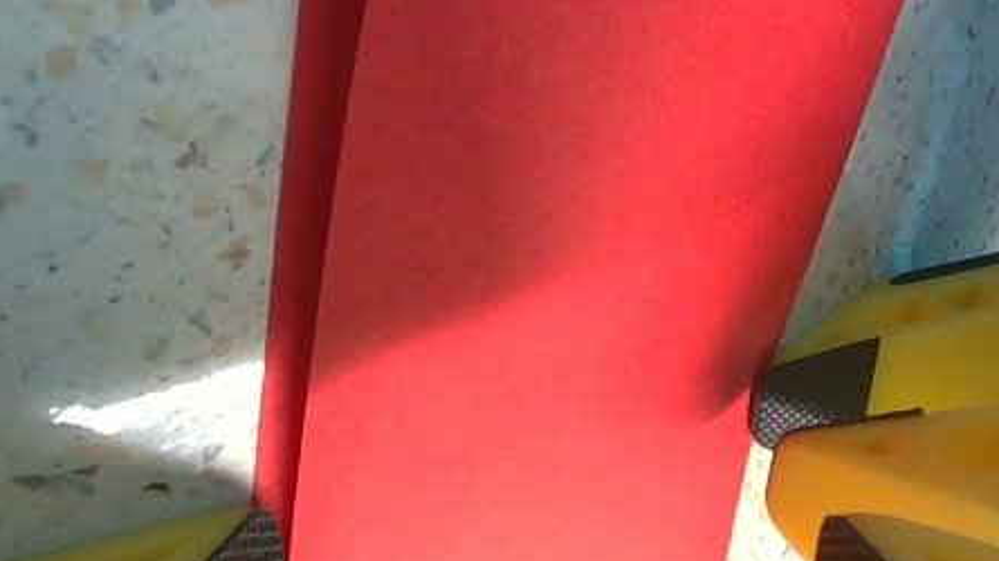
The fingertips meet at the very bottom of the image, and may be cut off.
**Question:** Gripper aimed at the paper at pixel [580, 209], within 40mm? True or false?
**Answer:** true

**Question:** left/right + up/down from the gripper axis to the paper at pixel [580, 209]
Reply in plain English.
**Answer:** The alignment correction needed for the paper at pixel [580, 209] in the tool frame is 0.2in right and 1.0in up.

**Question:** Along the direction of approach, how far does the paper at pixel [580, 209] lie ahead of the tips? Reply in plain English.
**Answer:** The paper at pixel [580, 209] lies ahead of the gripper tips, along the gripper axis, by 1.1in.

